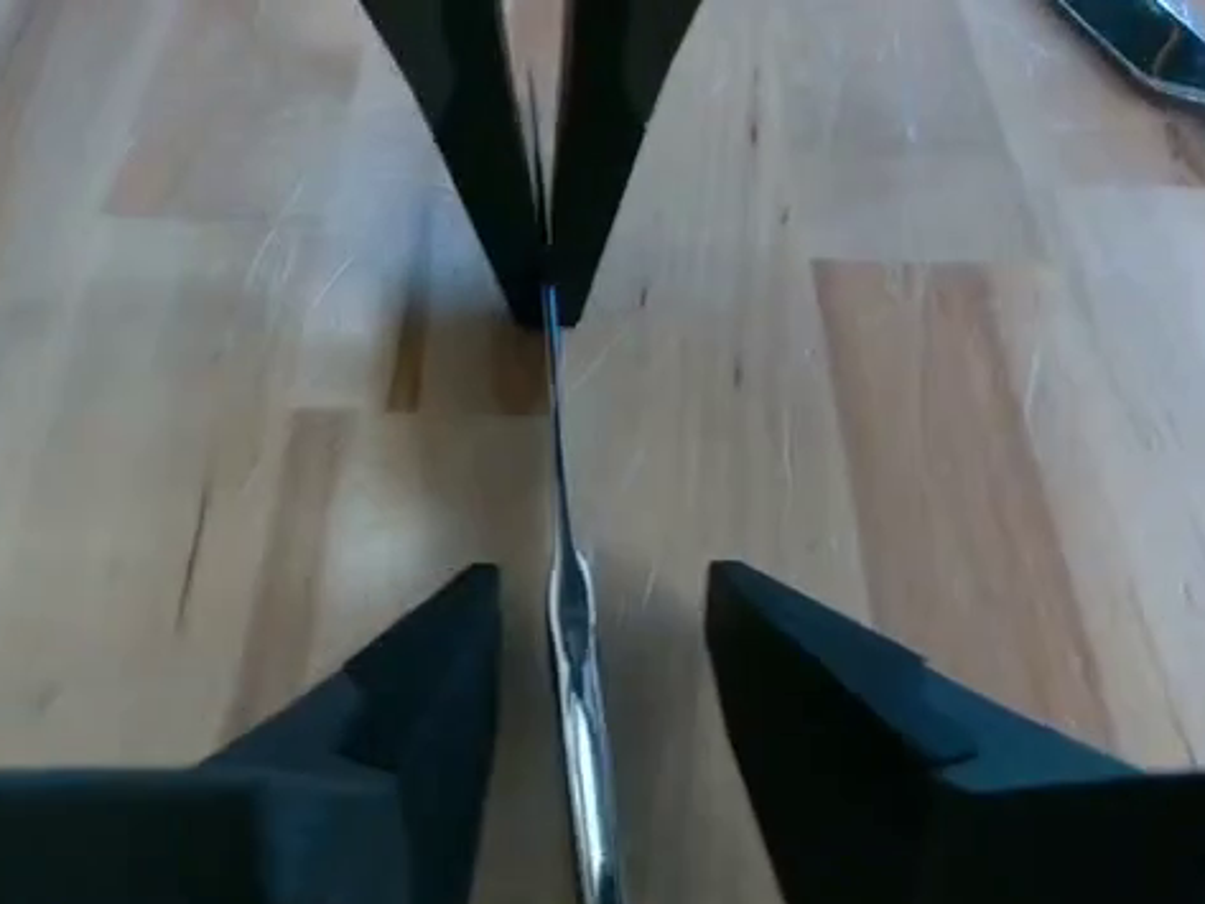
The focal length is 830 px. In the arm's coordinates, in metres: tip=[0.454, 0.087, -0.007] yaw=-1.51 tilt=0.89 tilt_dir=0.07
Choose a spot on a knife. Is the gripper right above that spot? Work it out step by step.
Knife: pixel (1165, 54)
Going straight down, the gripper lands at: (613, 616)
Gap right in the picture ~ 0.122 m
Gap up in the picture ~ 0.121 m
Picture right, in the arm's axes = (cos(yaw), sin(yaw)) = (cos(-1.51), sin(-1.51)) = (0.061, -0.998)
Picture up, in the arm's axes = (-sin(yaw), cos(yaw)) = (0.998, 0.061)
Move = gap right * picture right + gap up * picture up = 0.122 * (0.061, -0.998) + 0.121 * (0.998, 0.061) = (0.128, -0.114) m
New position = tip + move = (0.454, 0.087) + (0.128, -0.114) = (0.582, -0.027) m
Length of the move = sqrt(0.128**2 + (-0.114)**2) = 0.171 m
Lined up (within 0.02 m)? 0.171 >= 0.02, so no
